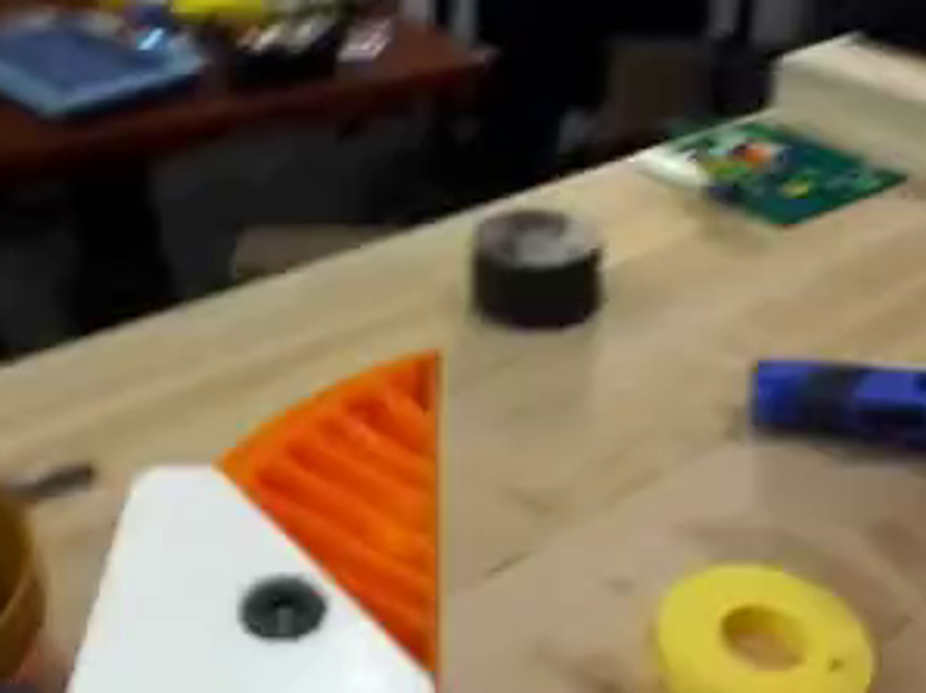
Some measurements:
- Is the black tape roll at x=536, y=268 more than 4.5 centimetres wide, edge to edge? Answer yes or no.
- yes
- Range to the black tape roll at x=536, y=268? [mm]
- 706 millimetres
